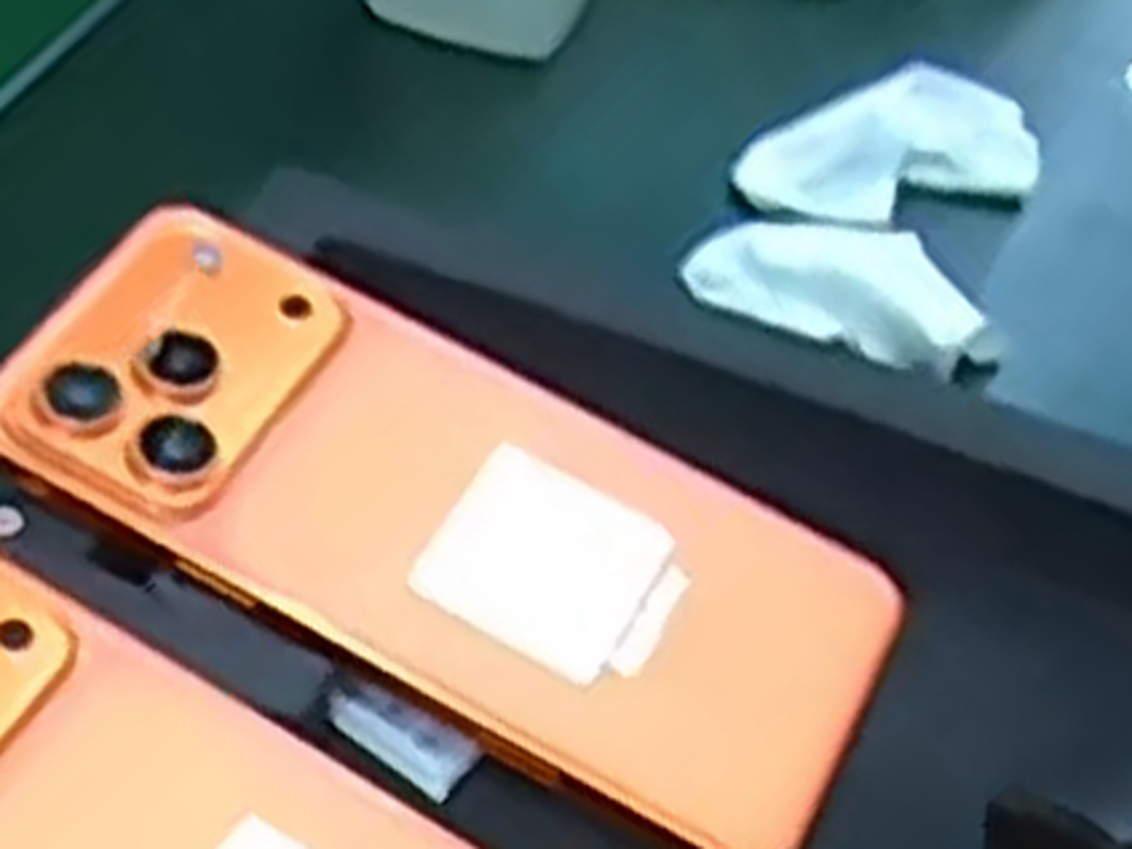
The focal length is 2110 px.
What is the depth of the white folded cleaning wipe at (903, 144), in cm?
49.8
